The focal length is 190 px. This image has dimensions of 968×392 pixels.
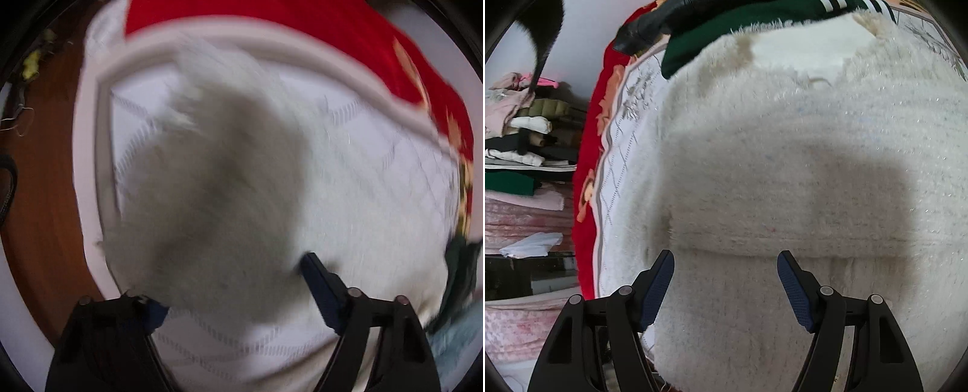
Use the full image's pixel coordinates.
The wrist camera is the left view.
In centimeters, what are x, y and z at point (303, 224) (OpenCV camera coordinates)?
(3.4, 1.1, 9.9)

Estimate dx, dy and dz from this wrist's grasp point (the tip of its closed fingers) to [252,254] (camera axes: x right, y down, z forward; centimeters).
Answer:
(0.5, -0.8, -3.6)

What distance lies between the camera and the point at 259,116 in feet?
0.30

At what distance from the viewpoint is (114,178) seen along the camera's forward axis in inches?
3.27

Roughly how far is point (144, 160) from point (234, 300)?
0.09 m

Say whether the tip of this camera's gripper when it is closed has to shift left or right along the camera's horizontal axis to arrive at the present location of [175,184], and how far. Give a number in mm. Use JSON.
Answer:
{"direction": "left", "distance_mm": 34}

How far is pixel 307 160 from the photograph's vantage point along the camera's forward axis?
98 mm

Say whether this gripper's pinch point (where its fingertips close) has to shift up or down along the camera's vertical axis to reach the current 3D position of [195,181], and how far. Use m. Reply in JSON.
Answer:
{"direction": "up", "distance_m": 0.046}

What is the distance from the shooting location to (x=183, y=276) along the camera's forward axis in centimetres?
8.7

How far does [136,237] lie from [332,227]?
0.373 feet

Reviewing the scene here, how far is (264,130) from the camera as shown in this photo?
0.305ft

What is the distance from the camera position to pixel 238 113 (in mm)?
91

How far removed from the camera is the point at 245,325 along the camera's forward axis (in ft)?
0.32

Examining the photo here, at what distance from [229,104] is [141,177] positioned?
0.203 feet

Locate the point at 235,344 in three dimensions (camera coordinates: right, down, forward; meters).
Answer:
(-0.005, 0.097, 0.100)

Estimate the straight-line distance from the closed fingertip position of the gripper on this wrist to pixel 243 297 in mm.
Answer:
39

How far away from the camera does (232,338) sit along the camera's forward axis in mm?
98

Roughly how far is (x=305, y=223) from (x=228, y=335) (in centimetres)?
8.7

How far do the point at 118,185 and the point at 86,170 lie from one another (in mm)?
28

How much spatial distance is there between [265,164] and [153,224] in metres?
0.07

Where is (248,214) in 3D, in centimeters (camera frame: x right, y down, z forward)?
(0.2, 0.6, 9.2)

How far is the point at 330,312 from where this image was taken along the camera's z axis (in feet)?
0.20
